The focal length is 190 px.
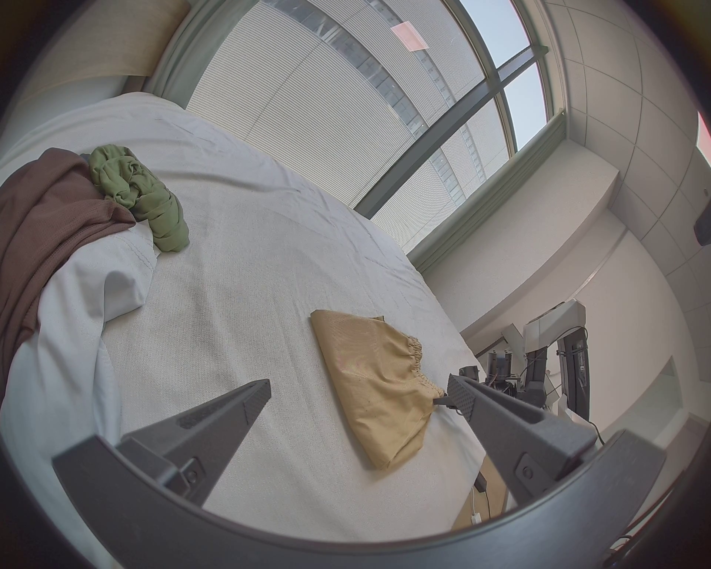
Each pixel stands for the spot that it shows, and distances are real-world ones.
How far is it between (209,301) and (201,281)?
0.034 metres

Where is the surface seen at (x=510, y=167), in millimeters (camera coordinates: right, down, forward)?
(1512, -1147, 1365)

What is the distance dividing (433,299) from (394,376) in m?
0.930

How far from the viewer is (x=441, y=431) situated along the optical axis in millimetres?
333

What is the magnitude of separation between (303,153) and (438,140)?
37.03 inches

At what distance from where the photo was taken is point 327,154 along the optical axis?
1081 mm

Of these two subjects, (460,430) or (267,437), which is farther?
(460,430)

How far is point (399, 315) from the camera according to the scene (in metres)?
0.586

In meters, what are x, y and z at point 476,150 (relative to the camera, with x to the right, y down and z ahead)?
(1.049, -1.165, 1.288)

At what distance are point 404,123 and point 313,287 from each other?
139.7 centimetres

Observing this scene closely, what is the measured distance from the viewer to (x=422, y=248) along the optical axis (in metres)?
1.802

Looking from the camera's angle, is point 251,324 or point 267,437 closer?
point 267,437

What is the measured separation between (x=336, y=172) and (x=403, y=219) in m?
0.712

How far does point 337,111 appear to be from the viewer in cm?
90.1

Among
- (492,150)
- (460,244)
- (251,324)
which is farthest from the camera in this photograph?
(460,244)

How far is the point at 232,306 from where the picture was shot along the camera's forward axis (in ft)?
0.743

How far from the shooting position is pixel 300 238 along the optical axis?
473mm

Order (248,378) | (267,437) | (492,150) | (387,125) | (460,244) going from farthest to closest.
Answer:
(460,244) → (492,150) → (387,125) → (248,378) → (267,437)

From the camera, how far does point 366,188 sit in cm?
138.2

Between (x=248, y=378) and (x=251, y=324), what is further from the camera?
(x=251, y=324)

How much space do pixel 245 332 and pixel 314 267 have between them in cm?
24.0

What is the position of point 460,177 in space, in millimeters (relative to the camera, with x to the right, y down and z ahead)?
(942, -956, 1451)

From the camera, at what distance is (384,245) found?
3.795 feet
